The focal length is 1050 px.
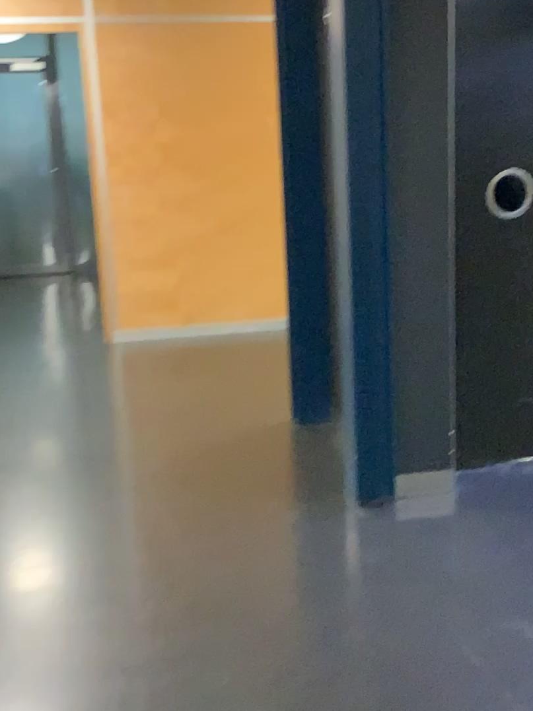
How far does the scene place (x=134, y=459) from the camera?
15.2 ft

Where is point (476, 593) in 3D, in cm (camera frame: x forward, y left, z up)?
(316, -64, -72)

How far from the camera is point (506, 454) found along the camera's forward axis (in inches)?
168

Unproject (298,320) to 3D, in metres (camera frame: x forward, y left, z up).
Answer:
(3.84, -0.12, 0.13)

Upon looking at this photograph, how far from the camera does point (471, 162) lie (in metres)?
3.97

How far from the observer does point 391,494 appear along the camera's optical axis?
391 cm

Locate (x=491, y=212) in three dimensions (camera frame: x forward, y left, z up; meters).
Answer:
(4.02, -0.87, 0.56)

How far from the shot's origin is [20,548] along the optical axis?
3.70 metres

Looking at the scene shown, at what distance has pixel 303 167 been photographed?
3776 millimetres

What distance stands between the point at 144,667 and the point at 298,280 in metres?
1.57

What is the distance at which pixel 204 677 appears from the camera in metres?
2.75

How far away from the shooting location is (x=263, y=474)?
4.42 meters

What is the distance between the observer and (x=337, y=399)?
12.5 feet
